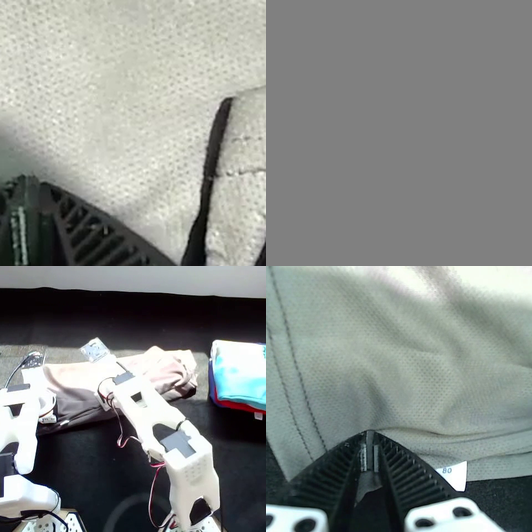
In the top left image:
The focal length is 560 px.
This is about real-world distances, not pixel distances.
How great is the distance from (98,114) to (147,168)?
17 mm

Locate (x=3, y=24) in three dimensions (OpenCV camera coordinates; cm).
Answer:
(-3.0, -2.5, 12.7)

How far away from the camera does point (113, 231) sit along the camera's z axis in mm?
112

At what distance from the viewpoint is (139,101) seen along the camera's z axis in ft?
0.439

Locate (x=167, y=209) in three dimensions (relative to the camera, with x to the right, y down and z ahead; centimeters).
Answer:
(0.8, 1.8, 13.6)

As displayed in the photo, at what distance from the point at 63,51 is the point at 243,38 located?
0.138 ft

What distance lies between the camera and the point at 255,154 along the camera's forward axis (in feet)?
0.433

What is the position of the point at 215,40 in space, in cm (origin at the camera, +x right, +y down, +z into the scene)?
(1.9, -2.2, 13.4)

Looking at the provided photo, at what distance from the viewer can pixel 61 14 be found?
12.8 cm

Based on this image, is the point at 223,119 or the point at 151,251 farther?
the point at 223,119

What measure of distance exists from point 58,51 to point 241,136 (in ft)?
0.151

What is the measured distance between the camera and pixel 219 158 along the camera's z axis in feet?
0.440

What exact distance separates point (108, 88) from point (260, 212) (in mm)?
45

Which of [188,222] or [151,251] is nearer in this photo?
[151,251]

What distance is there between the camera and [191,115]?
136 millimetres

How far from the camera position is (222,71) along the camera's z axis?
13.5 centimetres

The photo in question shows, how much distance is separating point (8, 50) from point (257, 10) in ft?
0.194

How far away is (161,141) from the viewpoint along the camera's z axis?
0.136 m

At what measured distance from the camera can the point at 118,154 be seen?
0.439 ft
